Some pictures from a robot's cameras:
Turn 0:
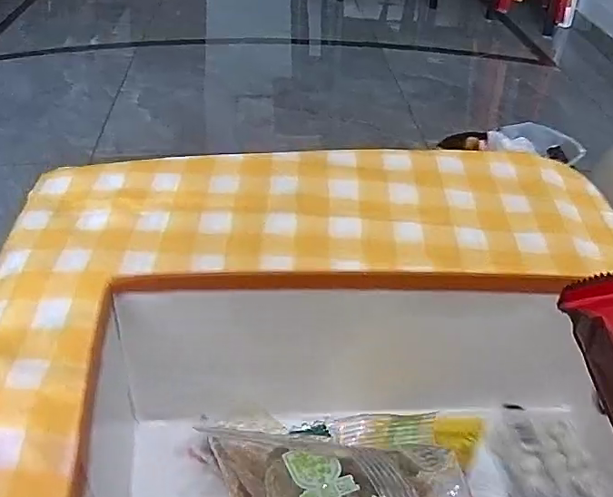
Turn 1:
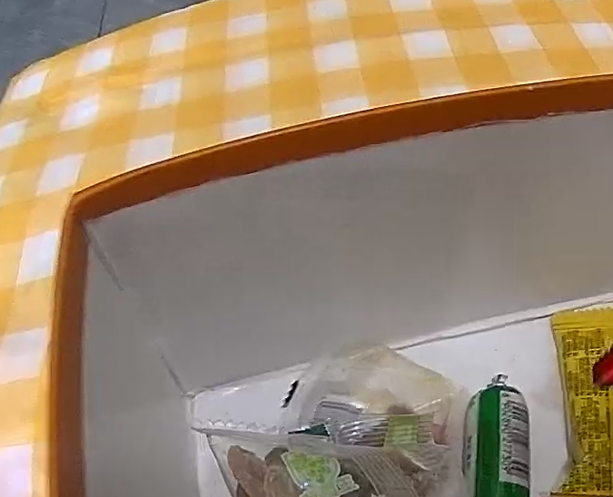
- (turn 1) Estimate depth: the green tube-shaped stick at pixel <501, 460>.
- That's 19.8 cm.
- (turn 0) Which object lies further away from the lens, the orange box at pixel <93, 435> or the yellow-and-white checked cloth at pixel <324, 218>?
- The yellow-and-white checked cloth lies farther out.
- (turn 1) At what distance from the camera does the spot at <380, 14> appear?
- It's about 42.8 cm away.
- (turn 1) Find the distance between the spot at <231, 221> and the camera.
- The depth is 19.6 cm.
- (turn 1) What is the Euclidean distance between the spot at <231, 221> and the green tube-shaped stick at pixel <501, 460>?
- About 11.0 cm apart.
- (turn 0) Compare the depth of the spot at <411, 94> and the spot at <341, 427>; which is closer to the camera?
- Closer: the spot at <341, 427>
